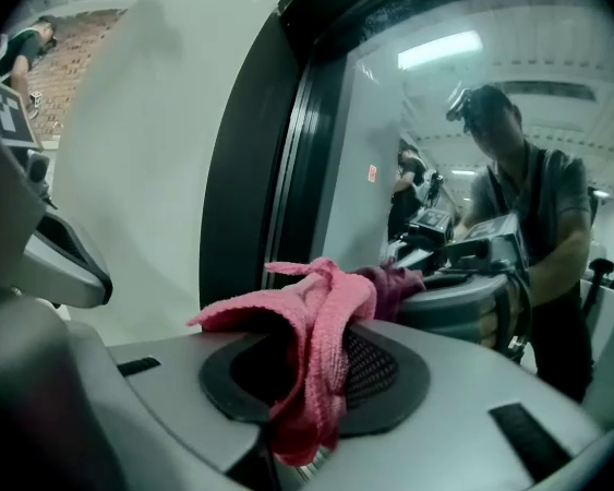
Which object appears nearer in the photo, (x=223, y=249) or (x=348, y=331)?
(x=348, y=331)

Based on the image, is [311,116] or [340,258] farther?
[340,258]

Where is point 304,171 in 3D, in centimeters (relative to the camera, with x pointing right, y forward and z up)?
(-0.5, 25.4, 12.1)

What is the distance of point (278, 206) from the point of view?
24.8cm

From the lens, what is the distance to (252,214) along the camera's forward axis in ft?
0.766

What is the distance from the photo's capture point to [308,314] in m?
0.086

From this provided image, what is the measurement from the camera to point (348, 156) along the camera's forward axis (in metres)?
0.309

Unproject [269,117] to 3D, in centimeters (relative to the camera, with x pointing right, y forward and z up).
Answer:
(-5.8, 20.2, 18.8)

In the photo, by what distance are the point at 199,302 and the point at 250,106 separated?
0.320m

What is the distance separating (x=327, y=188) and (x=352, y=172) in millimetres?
92

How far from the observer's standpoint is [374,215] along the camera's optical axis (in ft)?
1.413

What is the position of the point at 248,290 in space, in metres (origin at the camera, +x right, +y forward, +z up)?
(-0.096, 0.260, -0.074)

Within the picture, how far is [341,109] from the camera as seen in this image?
256 mm

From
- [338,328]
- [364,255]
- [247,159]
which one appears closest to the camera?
[338,328]

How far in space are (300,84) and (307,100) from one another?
0.102 feet

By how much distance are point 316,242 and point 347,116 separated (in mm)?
266

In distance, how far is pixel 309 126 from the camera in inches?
9.18

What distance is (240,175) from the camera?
0.694 ft

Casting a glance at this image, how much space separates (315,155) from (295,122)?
0.210ft

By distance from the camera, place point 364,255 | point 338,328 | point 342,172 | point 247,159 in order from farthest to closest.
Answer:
point 364,255 > point 342,172 > point 247,159 > point 338,328

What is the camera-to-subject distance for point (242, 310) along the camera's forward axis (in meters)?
0.088

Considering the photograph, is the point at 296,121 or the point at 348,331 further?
the point at 296,121

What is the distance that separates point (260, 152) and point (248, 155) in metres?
0.018
